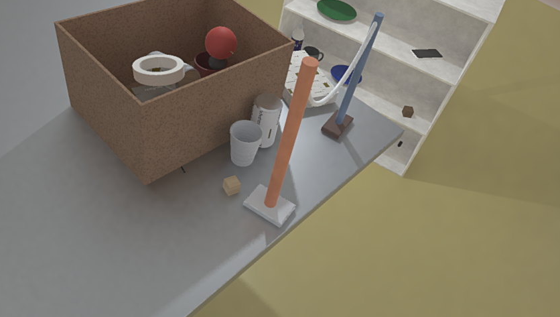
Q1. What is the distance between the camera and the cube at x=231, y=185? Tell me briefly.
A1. The depth is 36.6 inches.

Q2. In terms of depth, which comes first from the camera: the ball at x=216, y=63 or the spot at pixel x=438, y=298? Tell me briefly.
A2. Closer: the ball at x=216, y=63

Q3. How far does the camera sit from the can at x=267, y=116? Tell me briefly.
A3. Its depth is about 38.6 inches.

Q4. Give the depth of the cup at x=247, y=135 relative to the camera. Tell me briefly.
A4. The cup at x=247, y=135 sits about 39.7 inches away.

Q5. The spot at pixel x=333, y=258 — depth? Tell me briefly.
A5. Roughly 76.6 inches.

